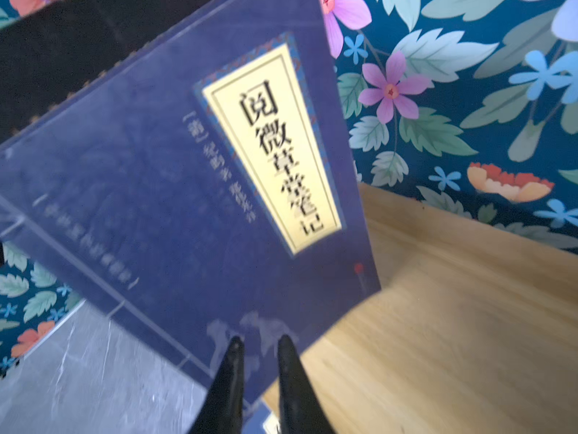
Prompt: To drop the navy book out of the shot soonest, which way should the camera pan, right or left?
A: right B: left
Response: A

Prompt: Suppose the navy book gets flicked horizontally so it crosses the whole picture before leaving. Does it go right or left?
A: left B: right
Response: B

